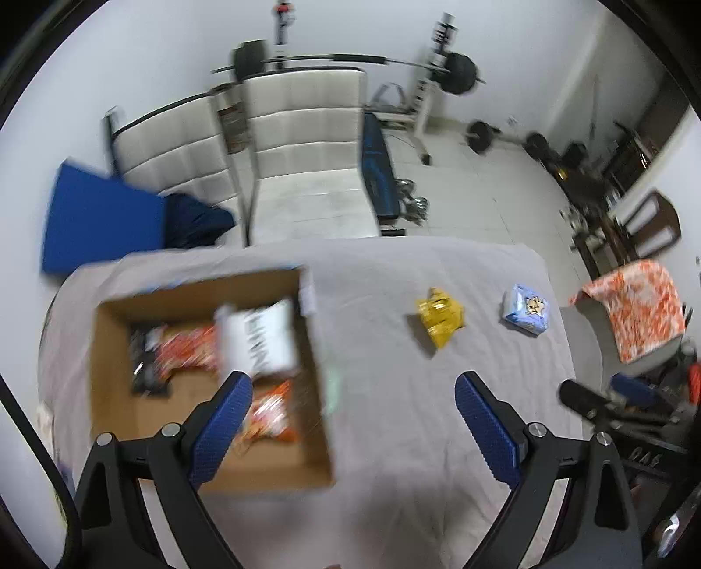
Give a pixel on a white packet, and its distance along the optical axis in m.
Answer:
(261, 337), 0.313 m

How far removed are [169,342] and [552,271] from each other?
1.960m

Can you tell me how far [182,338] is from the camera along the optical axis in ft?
1.110

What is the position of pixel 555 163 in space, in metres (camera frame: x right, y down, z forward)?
(2.132, -1.392, 1.959)

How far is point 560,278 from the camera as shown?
1.413 m

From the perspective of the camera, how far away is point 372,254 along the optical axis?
1.451 feet

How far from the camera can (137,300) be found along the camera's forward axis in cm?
28.5

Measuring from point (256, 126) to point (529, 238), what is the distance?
172.7cm

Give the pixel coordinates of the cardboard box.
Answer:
(114,394)

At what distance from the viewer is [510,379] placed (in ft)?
1.259

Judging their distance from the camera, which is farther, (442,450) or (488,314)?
(488,314)

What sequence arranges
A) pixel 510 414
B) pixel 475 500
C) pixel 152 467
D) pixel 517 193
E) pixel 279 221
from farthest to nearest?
pixel 517 193
pixel 279 221
pixel 475 500
pixel 510 414
pixel 152 467

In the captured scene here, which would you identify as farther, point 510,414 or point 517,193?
point 517,193

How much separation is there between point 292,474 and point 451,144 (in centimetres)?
234.3

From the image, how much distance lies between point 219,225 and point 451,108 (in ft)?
6.951

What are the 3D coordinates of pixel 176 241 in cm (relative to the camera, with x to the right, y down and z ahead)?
(-55.2, -17.4, 71.0)

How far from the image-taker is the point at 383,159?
1392 mm

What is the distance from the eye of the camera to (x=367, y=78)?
1461mm

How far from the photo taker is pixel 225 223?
2.614 ft
